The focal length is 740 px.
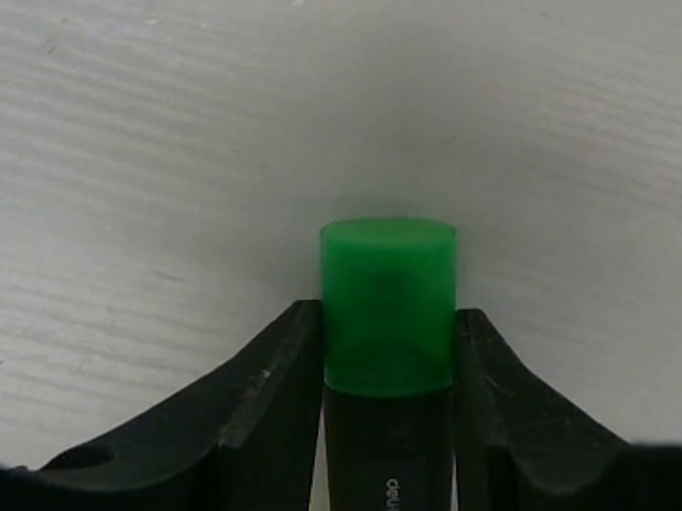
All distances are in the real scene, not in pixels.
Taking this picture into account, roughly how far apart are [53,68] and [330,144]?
5.3 centimetres

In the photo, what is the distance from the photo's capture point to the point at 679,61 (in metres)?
0.141

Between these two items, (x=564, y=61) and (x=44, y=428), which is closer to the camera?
(x=564, y=61)

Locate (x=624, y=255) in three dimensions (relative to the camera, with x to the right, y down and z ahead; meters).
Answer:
(0.061, 0.000, 0.154)

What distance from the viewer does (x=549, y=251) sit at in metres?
0.154

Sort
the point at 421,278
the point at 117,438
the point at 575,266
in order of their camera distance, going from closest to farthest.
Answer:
1. the point at 117,438
2. the point at 421,278
3. the point at 575,266

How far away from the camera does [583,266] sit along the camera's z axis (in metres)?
0.155

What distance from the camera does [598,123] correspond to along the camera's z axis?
0.476 ft

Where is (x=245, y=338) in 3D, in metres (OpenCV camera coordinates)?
(-0.020, 0.017, 0.158)

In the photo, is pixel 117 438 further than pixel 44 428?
No

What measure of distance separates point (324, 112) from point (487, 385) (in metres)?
0.068

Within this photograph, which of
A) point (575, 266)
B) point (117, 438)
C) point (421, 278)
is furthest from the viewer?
point (575, 266)

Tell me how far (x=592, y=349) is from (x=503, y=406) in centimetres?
8.0

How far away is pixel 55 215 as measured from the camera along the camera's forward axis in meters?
0.148

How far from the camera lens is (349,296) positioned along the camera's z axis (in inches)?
5.38

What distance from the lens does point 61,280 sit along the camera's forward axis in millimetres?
153

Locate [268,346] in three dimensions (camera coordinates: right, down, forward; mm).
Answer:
(-11, 14, 119)

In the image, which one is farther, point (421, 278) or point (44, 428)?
point (44, 428)

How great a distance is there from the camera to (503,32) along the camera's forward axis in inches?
5.47

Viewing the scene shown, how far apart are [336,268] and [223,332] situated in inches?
1.32

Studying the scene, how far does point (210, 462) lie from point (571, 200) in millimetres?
104

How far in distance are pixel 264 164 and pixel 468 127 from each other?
4.1 cm

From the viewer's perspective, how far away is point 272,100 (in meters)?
0.142
